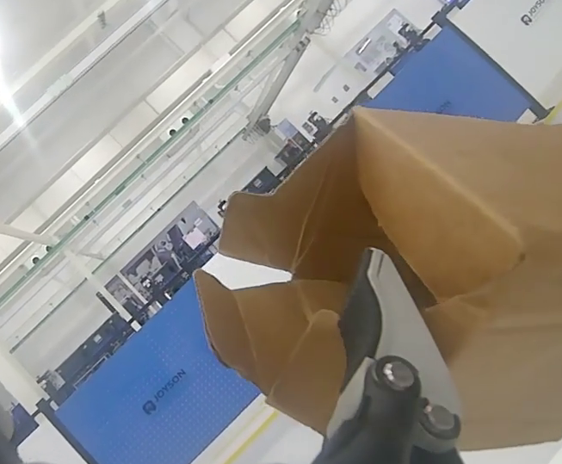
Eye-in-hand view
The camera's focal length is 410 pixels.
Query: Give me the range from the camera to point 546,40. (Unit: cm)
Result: Depth: 388.0 cm.
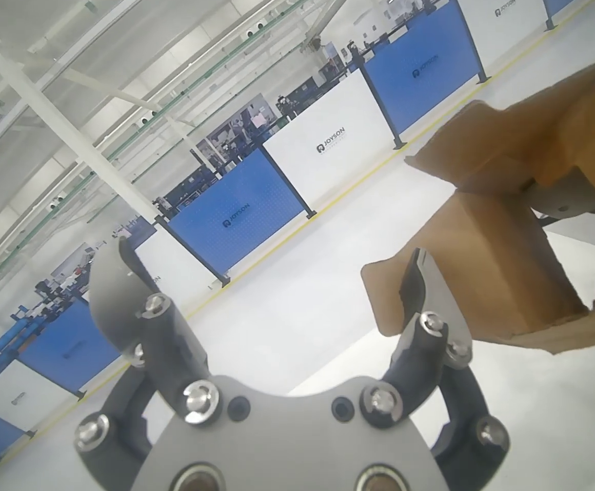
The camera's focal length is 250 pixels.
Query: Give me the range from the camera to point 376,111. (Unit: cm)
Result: Depth: 296.4 cm.
